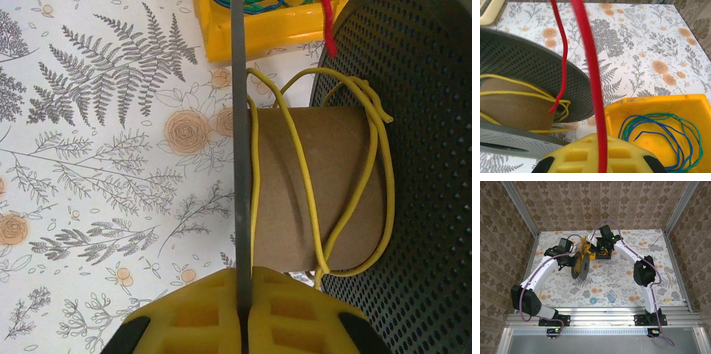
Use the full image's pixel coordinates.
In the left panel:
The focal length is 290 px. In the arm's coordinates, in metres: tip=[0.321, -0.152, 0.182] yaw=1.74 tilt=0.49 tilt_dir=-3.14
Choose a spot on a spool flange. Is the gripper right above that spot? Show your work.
Spool flange: at (238, 132)
Where the gripper would land: (226, 220)
Gap right in the picture ~ -0.003 m
Gap up in the picture ~ 0.044 m
Picture right, in the arm's axes = (cos(yaw), sin(yaw)) = (cos(1.74), sin(1.74)) = (-0.168, 0.986)
Picture up, in the arm's axes = (-sin(yaw), cos(yaw)) = (-0.986, -0.168)
Move = gap right * picture right + gap up * picture up = -0.003 * (-0.168, 0.986) + 0.044 * (-0.986, -0.168) = (-0.043, -0.010) m
New position = tip + move = (0.321, -0.152) + (-0.043, -0.010) = (0.278, -0.162) m
Length of the move = sqrt((-0.043)**2 + (-0.010)**2) = 0.044 m
Lined up (within 0.02 m)? 0.044 >= 0.02, so no
